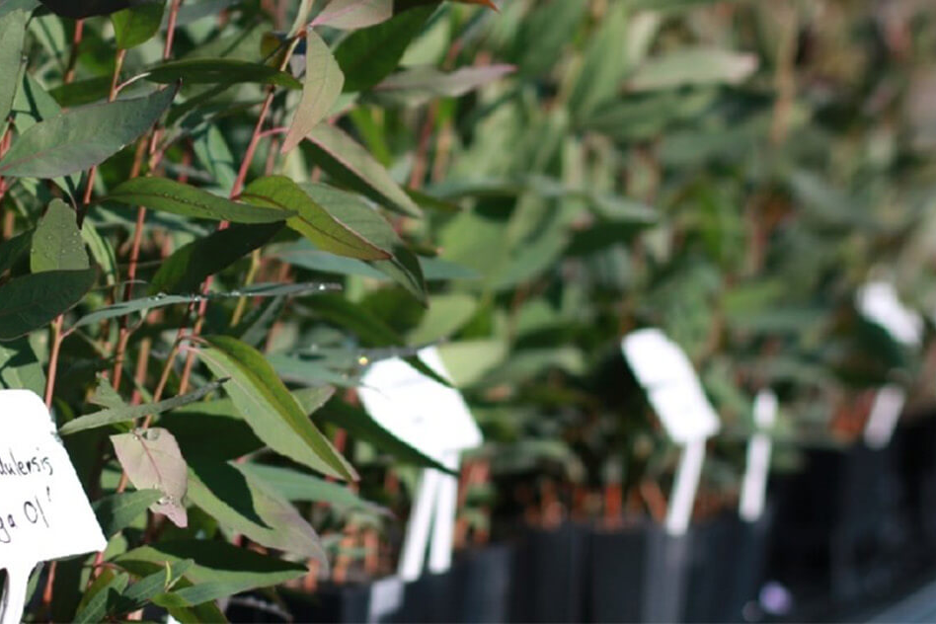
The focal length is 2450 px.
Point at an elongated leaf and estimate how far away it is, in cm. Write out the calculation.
Position in the image: (191, 202)
Endpoints: (109, 192), (292, 214)
Span in pixels = √((292 − 109)² + (214 − 192)²) = 184 px
True span ≈ 7.4 cm
Distance = focal length × true span ÷ span in pixels = 2450 × 7.4 ÷ 184 = 98.5 cm
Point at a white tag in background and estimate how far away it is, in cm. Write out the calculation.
Position in the image: (431, 438)
Endpoints: (419, 351), (437, 573)
Span in pixels = √((437 − 419)² + (573 − 351)²) = 223 px
True span ≈ 11.8 cm
Distance = focal length × true span ÷ span in pixels = 2450 × 11.8 ÷ 223 = 129.6 cm
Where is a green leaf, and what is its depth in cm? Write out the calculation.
Position in the image: (212, 564)
Endpoints: (116, 557), (303, 573)
Span in pixels = √((303 − 116)² + (573 − 557)²) = 188 px
True span ≈ 8.1 cm
Distance = focal length × true span ÷ span in pixels = 2450 × 8.1 ÷ 188 = 105.6 cm
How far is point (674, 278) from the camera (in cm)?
172.1
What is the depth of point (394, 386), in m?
1.278
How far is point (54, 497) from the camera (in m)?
0.942
